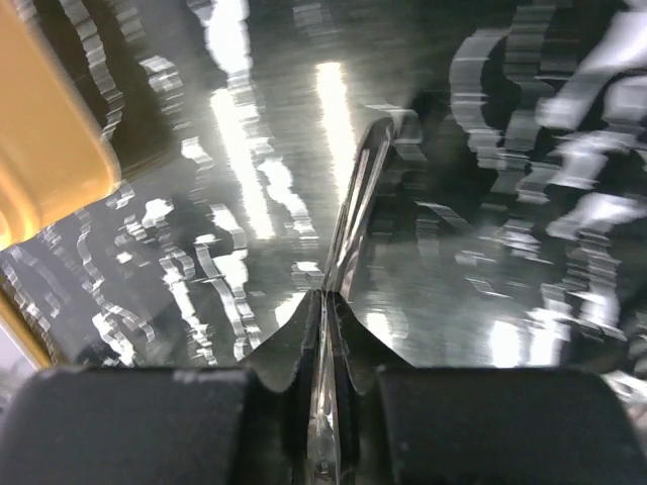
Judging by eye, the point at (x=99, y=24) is 15.6 cm from the camera.
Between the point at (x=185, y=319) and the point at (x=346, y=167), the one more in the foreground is the point at (x=346, y=167).
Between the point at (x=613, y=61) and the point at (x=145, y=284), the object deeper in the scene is the point at (x=145, y=284).
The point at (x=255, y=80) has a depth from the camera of 14.3 cm.
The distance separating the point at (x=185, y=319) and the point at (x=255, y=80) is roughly 16.0 cm.
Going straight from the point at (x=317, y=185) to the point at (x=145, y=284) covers 14.6 cm.
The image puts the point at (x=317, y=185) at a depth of 15.7 cm.
